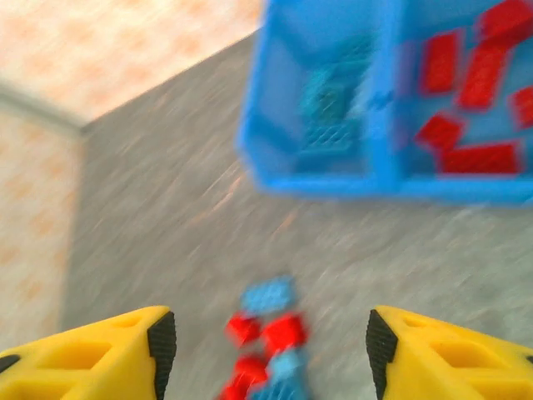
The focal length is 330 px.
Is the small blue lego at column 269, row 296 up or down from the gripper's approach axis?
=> Down.
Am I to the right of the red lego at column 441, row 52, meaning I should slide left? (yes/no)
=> No.
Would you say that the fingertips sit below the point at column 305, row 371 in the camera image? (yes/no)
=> No.
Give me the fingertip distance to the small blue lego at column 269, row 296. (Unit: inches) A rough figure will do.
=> 12 inches.
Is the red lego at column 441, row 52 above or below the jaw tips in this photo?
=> Above.
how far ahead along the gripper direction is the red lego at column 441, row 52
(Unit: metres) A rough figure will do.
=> 0.32 metres.
